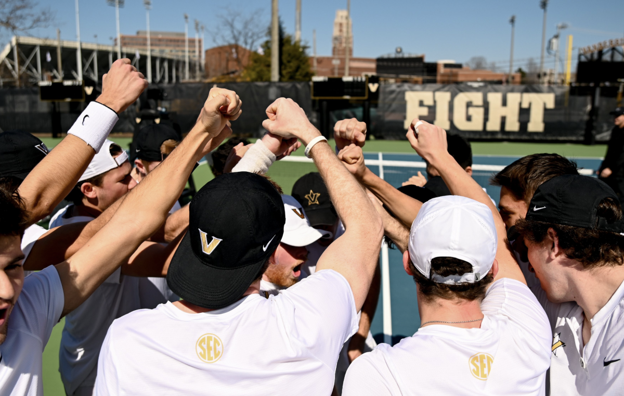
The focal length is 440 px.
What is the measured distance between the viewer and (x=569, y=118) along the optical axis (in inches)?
734

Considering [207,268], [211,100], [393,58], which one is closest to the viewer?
[207,268]

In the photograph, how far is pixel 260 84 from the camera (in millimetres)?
19344

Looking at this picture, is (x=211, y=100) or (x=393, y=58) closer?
(x=211, y=100)

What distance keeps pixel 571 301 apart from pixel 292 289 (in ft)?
4.41

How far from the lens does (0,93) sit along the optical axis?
20703 mm

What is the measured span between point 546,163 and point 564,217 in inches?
22.8

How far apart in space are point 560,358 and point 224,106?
193 centimetres

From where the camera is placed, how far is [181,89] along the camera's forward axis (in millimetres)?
19750

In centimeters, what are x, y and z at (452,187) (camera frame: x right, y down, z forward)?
(72, -5, 223)

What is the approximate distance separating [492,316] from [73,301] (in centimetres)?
168

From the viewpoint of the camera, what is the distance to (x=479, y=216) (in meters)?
1.70

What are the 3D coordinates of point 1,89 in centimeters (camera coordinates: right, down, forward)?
(-1468, -512, 2064)

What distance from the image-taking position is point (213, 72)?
62875 mm

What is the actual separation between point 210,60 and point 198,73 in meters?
6.95

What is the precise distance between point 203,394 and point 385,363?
63 centimetres

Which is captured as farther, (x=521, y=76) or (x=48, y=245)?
(x=521, y=76)

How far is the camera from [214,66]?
204ft

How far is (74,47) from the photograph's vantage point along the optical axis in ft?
170

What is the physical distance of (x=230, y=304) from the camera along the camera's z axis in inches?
59.4

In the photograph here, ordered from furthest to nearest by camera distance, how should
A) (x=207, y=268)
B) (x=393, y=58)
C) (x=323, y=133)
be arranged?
(x=393, y=58)
(x=323, y=133)
(x=207, y=268)

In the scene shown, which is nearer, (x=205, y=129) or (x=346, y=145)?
(x=205, y=129)

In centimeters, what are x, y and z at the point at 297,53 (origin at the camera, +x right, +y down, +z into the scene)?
(-106, -1064, 3222)
